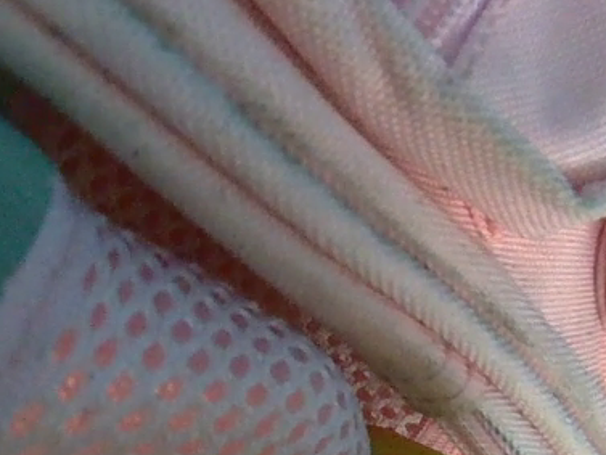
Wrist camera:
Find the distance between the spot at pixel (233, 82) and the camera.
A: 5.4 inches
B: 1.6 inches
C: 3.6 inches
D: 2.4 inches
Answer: D
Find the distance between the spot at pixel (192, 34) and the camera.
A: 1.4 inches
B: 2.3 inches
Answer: B
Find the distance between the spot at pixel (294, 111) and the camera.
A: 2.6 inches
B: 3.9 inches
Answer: A
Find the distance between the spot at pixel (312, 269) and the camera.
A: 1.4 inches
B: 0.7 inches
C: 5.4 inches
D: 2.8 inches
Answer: D
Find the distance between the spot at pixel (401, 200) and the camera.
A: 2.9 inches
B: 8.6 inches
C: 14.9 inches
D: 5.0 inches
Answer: A
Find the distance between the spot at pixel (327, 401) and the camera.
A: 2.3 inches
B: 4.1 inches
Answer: A
